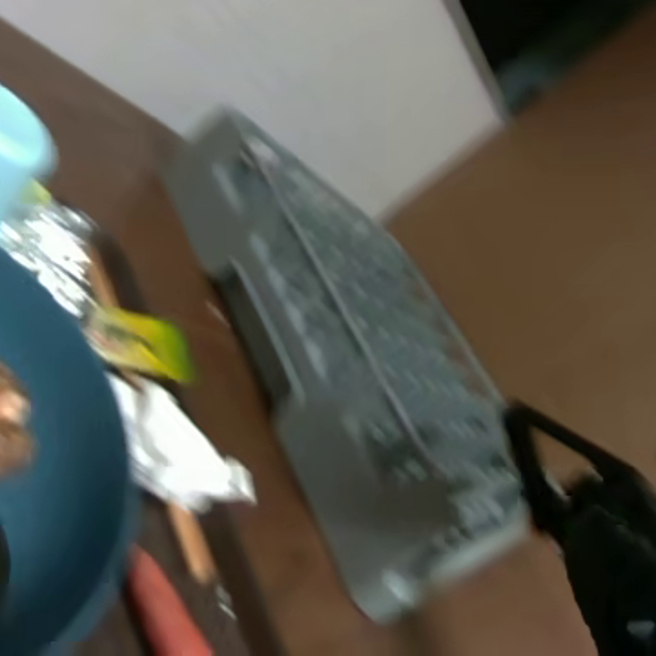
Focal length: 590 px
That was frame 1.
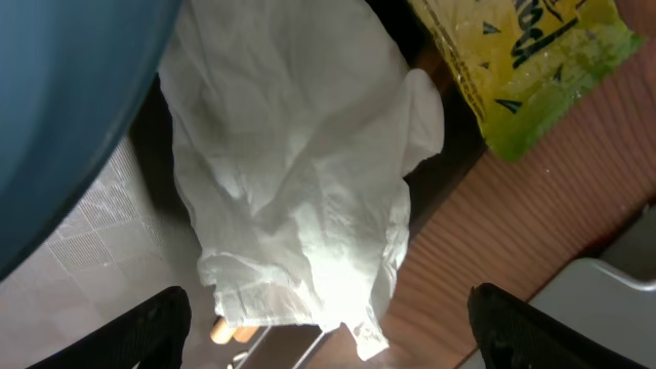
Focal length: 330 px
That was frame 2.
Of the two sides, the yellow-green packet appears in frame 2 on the right.
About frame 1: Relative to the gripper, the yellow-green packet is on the left.
